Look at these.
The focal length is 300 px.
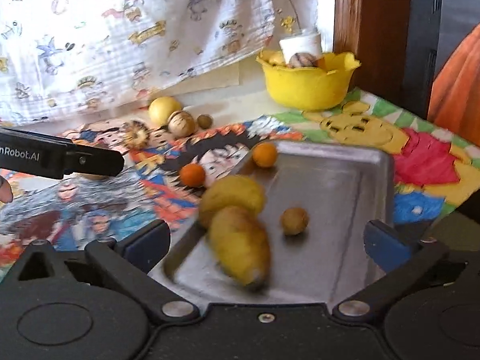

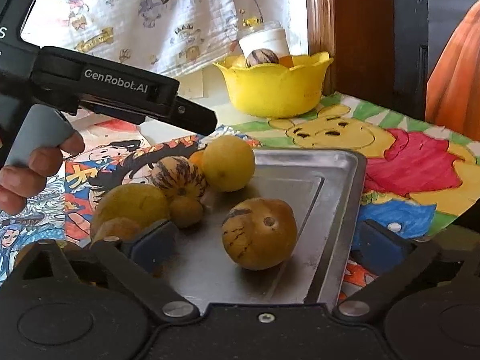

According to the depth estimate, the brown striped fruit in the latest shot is 183 mm from the camera.
